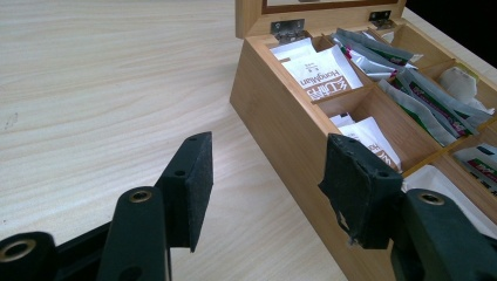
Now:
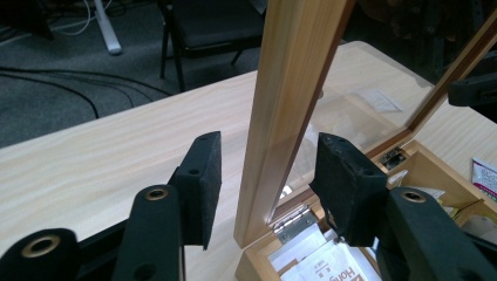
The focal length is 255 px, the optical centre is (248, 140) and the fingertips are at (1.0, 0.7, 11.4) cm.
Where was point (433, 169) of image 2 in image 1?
[418, 39]
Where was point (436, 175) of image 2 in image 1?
[420, 43]
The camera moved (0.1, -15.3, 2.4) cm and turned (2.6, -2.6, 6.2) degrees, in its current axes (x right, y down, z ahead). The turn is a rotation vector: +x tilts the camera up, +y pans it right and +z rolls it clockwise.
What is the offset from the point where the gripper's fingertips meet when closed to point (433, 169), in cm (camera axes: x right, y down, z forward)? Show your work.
In image 1: (418, 39)
Lens distortion: small
Corrected for the turn = (418, 39) rotated by (-2.6, 2.6, -6.2) degrees = (420, 31)
Disparity in y = 31 - 169 = -138 px
Pixels from centre = 31 - 140 = -109 px
Depth = (focal length * move down - pixels from centre * move ahead) / disparity = (255 * (-15.3) - (-109) * 2.4) / (-138) = (-3901.5 - (-261.6)) / (-138) = -3639.9 / (-138) = 26.4 cm
Right of the camera = (x - centre x) * depth / focal length = (433 - 248) * 26.4 / 255 = 19.2 cm
Down from the camera = (y - centre y) * depth / focal length = (169 - 140) * 26.4 / 255 = 3.0 cm
Offset = (right, down, depth) - fingertips = (19.2, 3.0, 26.4) - (1.0, 0.7, 11.4) = (18.2, 2.3, 15.0) cm
Between the fingers? no
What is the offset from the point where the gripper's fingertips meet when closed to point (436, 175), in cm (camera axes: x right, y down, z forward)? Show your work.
In image 1: (420, 43)
Lens distortion: small
Corrected for the turn = (420, 43) rotated by (-2.6, 2.6, -6.2) degrees = (423, 34)
Disparity in y = 34 - 175 = -141 px
Pixels from centre = 34 - 140 = -106 px
Depth = (focal length * move down - pixels from centre * move ahead) / disparity = (255 * (-15.3) - (-106) * 2.4) / (-141) = (-3901.5 - (-254.4)) / (-141) = -3647.1 / (-141) = 25.9 cm
Right of the camera: about 19.3 cm
Down from the camera: about 3.5 cm
Offset = (right, down, depth) - fingertips = (19.3, 3.5, 25.9) - (1.0, 0.7, 11.4) = (18.3, 2.8, 14.5) cm
Between the fingers? no
